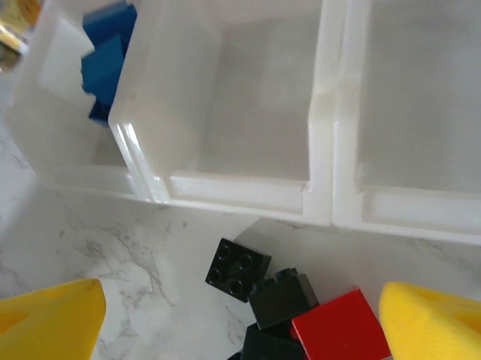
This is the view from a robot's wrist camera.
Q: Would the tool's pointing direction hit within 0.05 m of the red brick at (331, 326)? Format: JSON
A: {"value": false}
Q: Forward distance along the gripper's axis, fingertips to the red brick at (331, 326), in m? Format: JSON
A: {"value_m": 0.036}
